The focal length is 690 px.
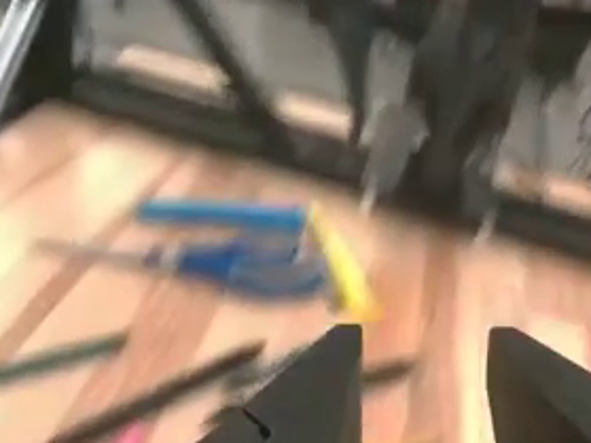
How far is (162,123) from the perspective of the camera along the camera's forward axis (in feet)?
2.101

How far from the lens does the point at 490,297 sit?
1.741 feet

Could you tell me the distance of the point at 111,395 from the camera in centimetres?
38.2

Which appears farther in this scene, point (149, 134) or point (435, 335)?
point (149, 134)

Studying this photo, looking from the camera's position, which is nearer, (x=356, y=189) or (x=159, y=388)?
(x=159, y=388)

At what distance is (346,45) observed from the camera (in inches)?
11.73

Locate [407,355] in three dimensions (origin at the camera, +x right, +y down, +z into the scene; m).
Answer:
(0.076, 0.090, 0.456)

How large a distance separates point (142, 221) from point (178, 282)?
0.075m

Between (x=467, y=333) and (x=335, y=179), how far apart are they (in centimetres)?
20.1

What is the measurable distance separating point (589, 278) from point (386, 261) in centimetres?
19.3

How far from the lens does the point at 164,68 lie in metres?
0.722

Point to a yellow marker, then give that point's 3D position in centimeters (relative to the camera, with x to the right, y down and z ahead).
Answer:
(344,274), at (3.7, 3.9, 51.0)

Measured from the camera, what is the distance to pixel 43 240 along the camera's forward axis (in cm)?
48.4

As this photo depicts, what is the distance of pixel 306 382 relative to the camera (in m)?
0.083

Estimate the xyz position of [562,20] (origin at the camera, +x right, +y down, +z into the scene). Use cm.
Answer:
(12.0, -9.1, 30.1)

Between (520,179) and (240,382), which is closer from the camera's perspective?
(240,382)

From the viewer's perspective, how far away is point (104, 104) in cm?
64.5

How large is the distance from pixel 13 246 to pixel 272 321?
17.7 cm
